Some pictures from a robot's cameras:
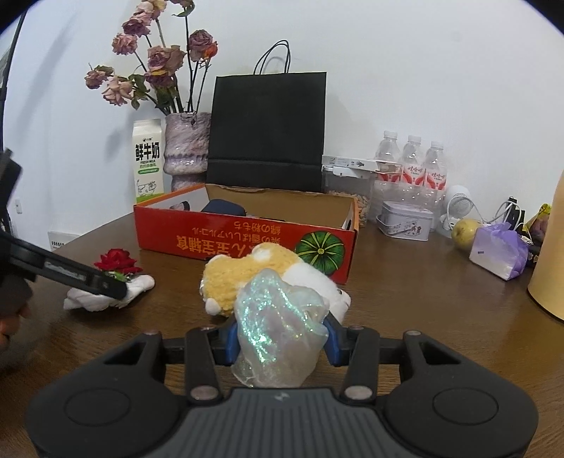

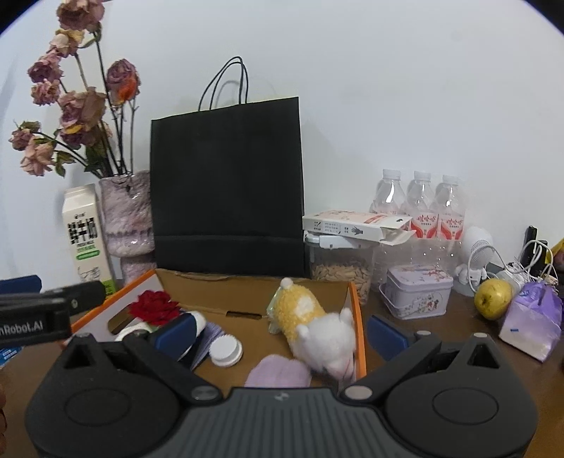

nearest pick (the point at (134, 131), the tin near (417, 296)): tin near (417, 296)
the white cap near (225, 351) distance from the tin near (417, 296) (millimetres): 286
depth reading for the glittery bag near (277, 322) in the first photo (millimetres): 109
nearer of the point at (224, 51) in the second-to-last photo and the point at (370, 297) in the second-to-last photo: point at (370, 297) in the second-to-last photo
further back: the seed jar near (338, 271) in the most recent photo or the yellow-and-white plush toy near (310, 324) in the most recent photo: seed jar
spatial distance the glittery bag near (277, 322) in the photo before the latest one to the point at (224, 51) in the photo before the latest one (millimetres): 725
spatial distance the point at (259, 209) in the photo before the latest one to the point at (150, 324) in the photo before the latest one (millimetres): 367
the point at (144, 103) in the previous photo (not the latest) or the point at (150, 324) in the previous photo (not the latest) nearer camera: point at (150, 324) in the previous photo (not the latest)
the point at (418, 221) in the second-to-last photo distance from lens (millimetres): 486
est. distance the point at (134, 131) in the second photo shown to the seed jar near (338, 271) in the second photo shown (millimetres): 507
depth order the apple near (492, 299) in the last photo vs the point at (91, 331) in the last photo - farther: apple near (492, 299) in the last photo
